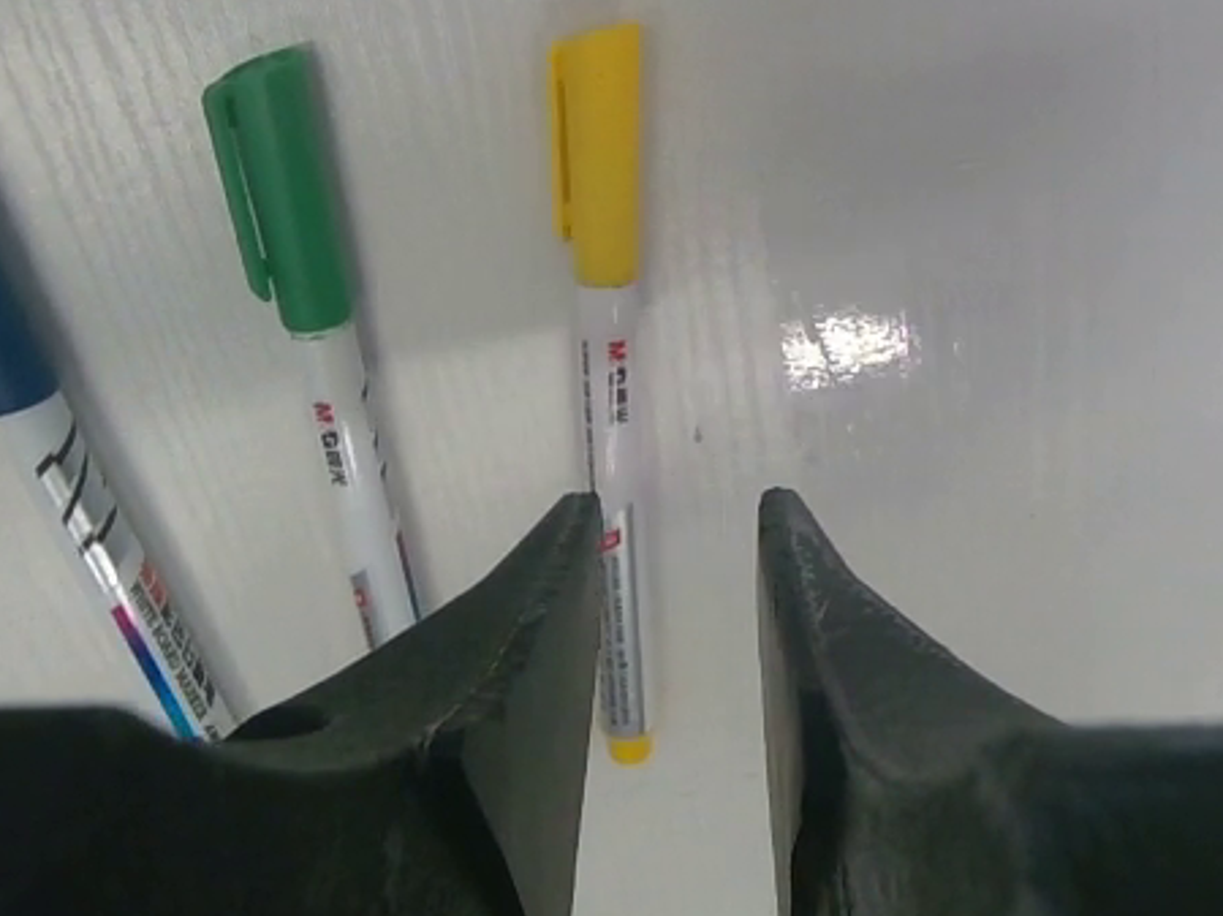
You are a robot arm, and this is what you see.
- max dimension of the yellow cap located at column 596, row 66: 1.6 inches
- width of the green cap located at column 264, row 126 in scene: 0.6 inches
- the green cap located at column 264, row 126 longest dimension: 1.6 inches
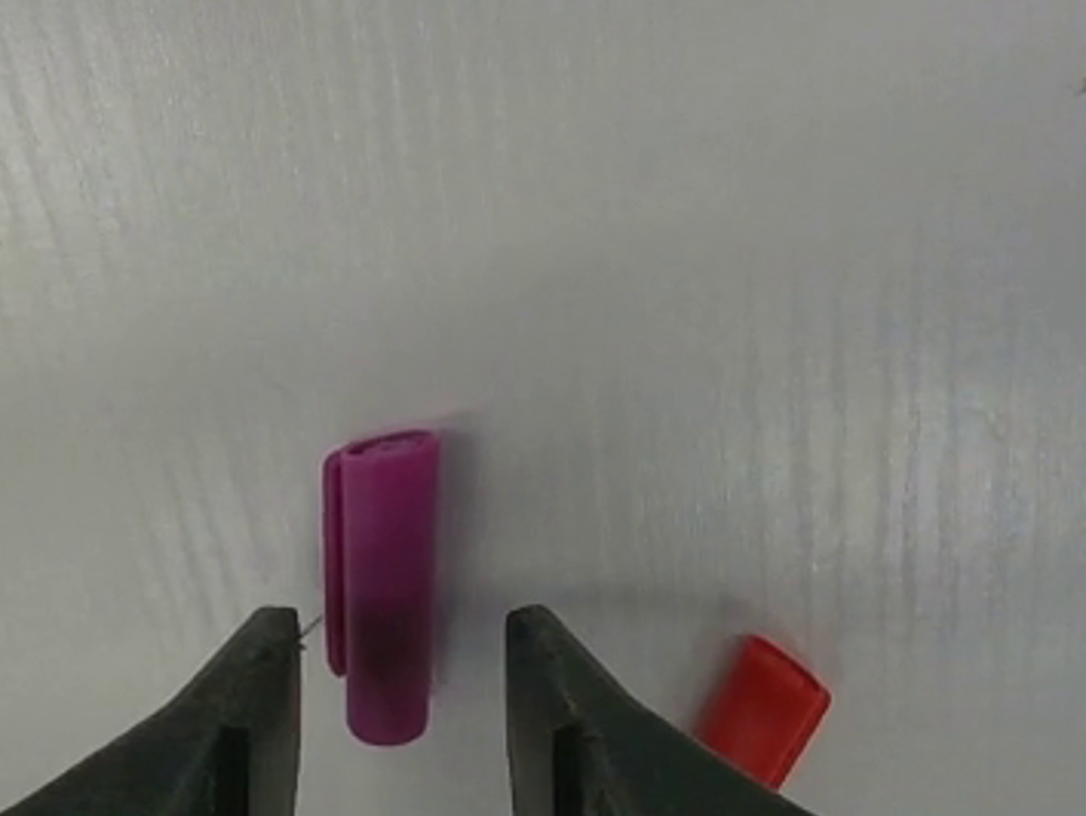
- width of the purple pen cap in scene: 0.5 inches
